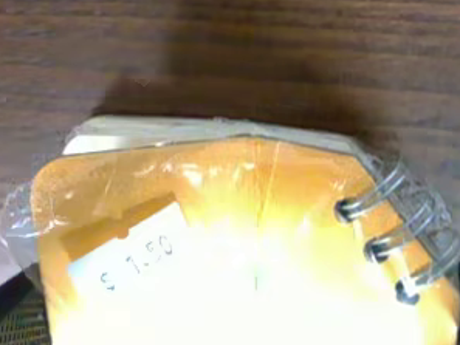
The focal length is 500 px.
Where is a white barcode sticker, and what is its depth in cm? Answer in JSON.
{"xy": [132, 262], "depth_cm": 8.2}
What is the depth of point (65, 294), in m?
0.084
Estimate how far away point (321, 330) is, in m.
0.083
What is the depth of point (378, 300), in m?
0.080
